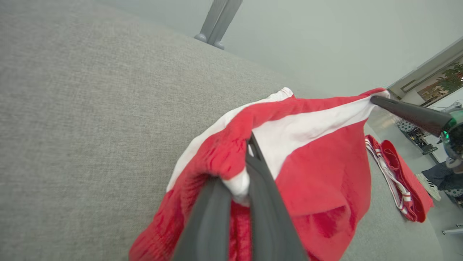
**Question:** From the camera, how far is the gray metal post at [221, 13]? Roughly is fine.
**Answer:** 52 centimetres

